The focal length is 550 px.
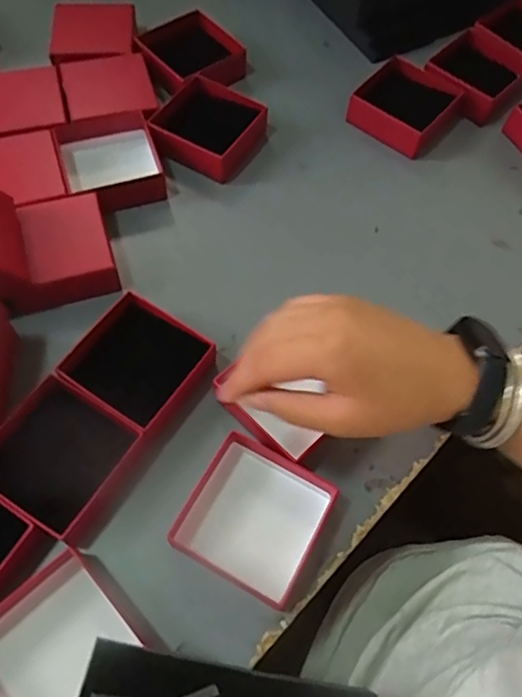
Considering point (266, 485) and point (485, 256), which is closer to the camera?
point (266, 485)

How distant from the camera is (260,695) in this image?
0.287 metres

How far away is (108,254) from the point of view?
465 millimetres

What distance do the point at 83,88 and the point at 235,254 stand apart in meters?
0.238

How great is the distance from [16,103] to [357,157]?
34.2 centimetres

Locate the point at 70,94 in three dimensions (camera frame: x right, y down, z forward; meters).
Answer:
(-0.190, -0.253, 0.552)

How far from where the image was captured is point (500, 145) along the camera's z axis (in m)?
0.593

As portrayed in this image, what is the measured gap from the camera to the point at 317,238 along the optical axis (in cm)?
52.8

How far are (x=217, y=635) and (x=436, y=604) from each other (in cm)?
16.8

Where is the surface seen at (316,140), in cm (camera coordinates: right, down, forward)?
(5.9, -22.1, 58.9)

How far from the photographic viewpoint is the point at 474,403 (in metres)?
0.296

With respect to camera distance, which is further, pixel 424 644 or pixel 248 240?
pixel 248 240

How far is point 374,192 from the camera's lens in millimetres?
547

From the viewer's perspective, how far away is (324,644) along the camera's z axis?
46.1 centimetres

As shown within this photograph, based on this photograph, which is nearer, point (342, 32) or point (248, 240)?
point (248, 240)

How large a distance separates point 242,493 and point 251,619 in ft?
0.272

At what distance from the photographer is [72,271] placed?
0.452 meters

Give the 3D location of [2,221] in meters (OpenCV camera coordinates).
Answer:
(-0.205, -0.101, 0.439)

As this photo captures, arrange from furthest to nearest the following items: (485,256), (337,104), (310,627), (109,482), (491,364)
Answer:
(337,104) > (485,256) > (310,627) > (109,482) > (491,364)

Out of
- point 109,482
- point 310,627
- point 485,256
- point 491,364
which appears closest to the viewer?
point 491,364

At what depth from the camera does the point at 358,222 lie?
0.535 meters

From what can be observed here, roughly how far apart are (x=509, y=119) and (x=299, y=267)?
293mm

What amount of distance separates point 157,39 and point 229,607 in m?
0.597
